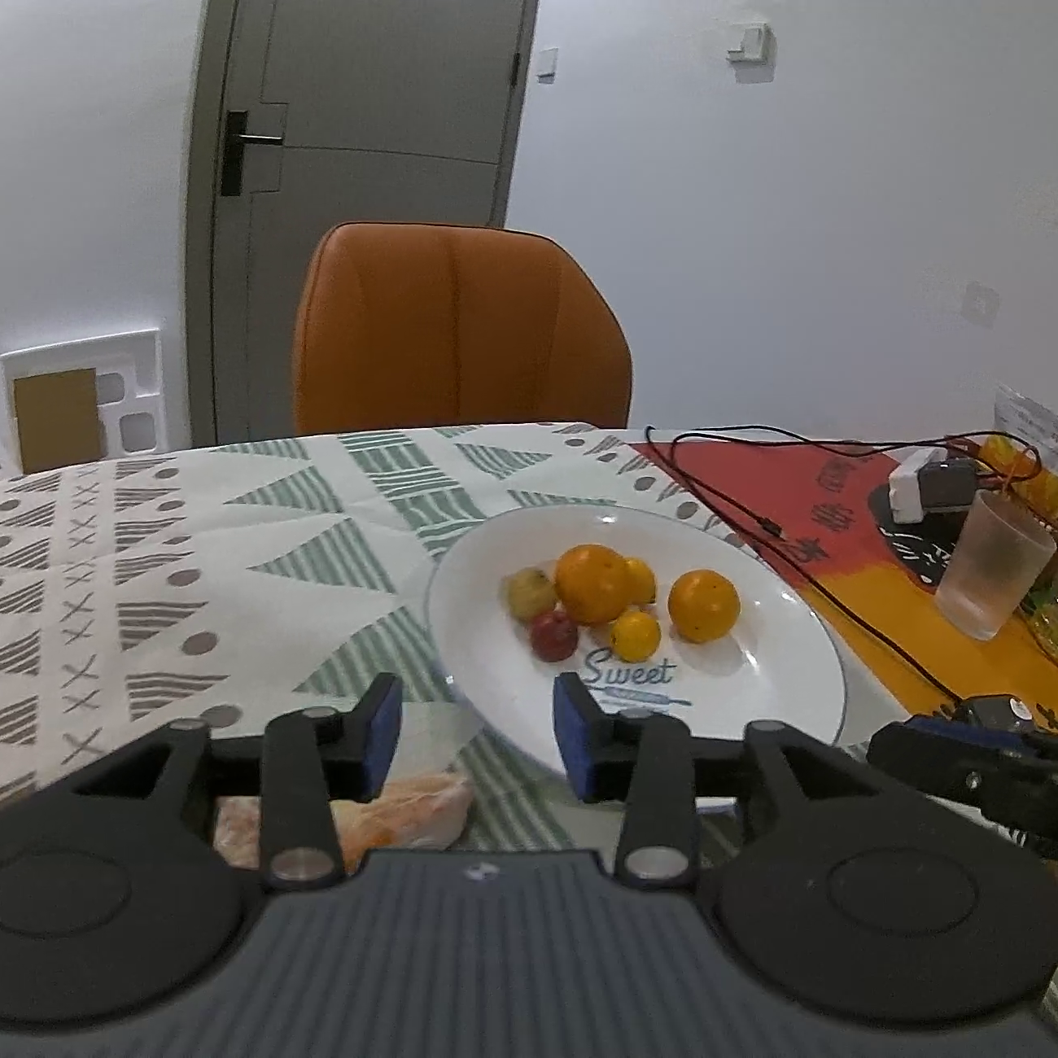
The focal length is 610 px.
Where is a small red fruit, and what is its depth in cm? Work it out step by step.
Position in the image: (552, 633)
Edges: (553, 609), (553, 662)
Apparent size = 662 − 609 = 53 px
Physical size ≈ 2.5 cm
Distance from the camera = focal length × physical size / apparent size = 610 × 2.5 / 53 = 28.8 cm
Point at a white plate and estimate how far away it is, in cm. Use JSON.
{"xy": [778, 666], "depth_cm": 28.2}
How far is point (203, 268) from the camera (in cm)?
131.1
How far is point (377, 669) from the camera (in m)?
0.27
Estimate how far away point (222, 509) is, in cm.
36.1
